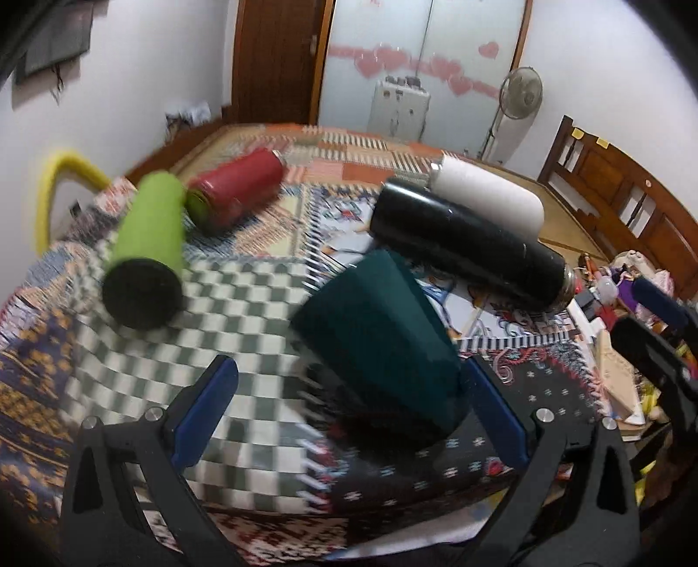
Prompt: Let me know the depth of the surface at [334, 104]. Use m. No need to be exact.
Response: 1.77

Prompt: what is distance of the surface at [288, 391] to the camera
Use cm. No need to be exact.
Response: 14

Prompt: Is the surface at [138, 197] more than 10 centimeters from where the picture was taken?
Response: Yep

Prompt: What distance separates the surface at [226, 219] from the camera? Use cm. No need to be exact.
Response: 22

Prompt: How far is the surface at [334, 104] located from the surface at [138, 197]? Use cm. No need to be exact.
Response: 206

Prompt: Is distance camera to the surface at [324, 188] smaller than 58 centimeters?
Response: Yep

